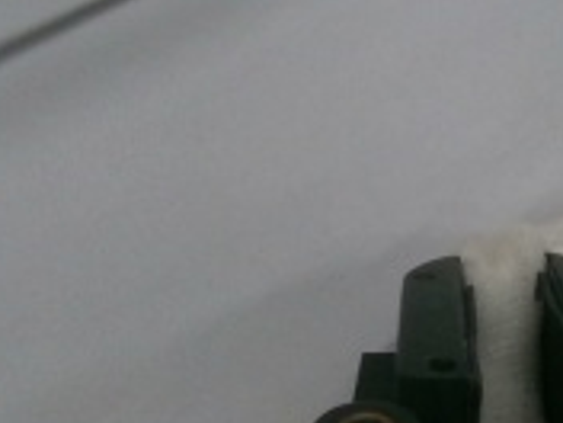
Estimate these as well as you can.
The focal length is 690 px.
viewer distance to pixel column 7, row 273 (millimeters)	117
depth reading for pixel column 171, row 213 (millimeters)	123
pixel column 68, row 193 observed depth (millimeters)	124
